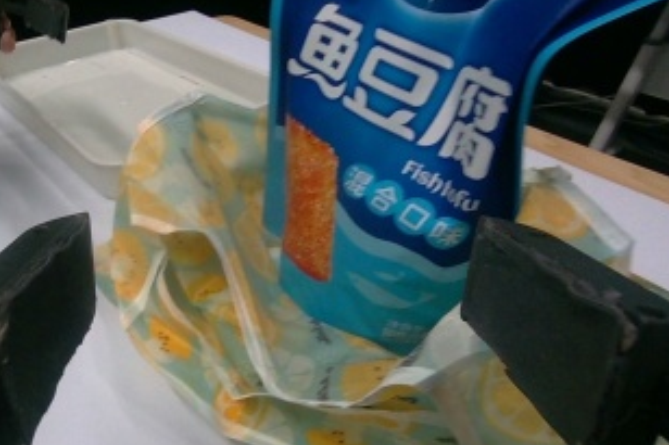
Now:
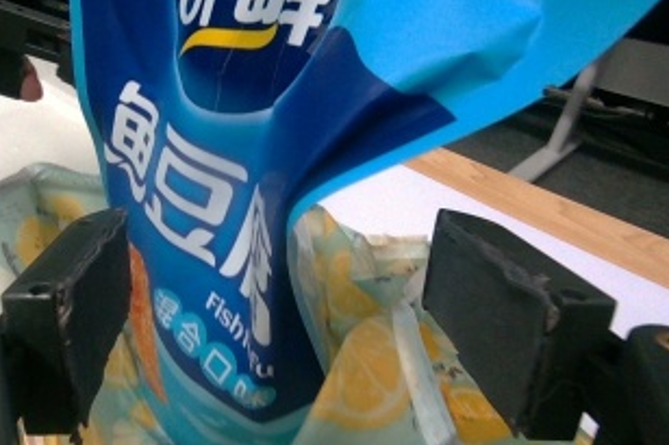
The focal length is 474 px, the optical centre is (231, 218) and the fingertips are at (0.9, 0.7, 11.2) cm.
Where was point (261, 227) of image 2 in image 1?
[477, 93]
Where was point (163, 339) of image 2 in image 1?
[349, 209]
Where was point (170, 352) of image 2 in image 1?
[355, 220]
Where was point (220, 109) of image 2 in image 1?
[435, 9]
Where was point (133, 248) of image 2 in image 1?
[319, 141]
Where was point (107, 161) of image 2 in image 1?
[290, 75]
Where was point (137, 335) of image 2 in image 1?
[302, 226]
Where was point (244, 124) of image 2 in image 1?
[455, 22]
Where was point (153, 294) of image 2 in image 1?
[343, 172]
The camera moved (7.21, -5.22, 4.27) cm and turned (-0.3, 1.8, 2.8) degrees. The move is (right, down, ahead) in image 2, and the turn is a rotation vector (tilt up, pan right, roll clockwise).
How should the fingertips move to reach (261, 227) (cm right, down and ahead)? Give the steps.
In image 1: (477, 93)
Lens distortion: small
With the camera's turn undone = (477, 93) rotated by (0.3, -1.8, -2.8) degrees = (452, 81)
Parallax in x = 452 - 261 = 191 px
Pixels from centre = 452 - 231 = 221 px
Depth = (focal length * move right - pixels from centre * move ahead) / parallax = (474 * 7.21 - 221 * 4.27) / 191 = (3417.54 - 943.67) / 191 = 2473.87 / 191 = 13.0 cm
Right of the camera = (x - centre x) * depth / focal length = (261 - 231) * 13.0 / 474 = 0.8 cm
Down from the camera = (y - centre y) * depth / focal length = (227 - 218) * 13.0 / 474 = 0.2 cm
From the fingertips = (right, down, depth) - fingertips = (0.8, 0.2, 13.0) - (0.9, 0.7, 11.2) = (-0.1, -0.5, 1.8) cm
If I closed now, would that point be between the fingertips? no
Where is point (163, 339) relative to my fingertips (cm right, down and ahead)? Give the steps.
In image 1: (349, 209)
Lens distortion: small
With the camera's turn undone = (349, 209) rotated by (0.3, -1.8, -2.8) degrees = (333, 201)
Parallax in x = 333 - 163 = 170 px
Pixels from centre = 333 - 231 = 102 px
Depth = (focal length * move right - pixels from centre * move ahead) / parallax = (474 * 7.21 - 102 * 4.27) / 170 = (3417.54 - 435.54) / 170 = 2982 / 170 = 17.5 cm
Right of the camera = (x - centre x) * depth / focal length = (163 - 231) * 17.5 / 474 = -2.5 cm
Down from the camera = (y - centre y) * depth / focal length = (339 - 218) * 17.5 / 474 = 4.5 cm
From the fingertips = (right, down, depth) - fingertips = (-2.5, 4.5, 17.5) - (0.9, 0.7, 11.2) = (-3.4, 3.8, 6.3) cm
If I closed now, would that point be between the fingertips? no
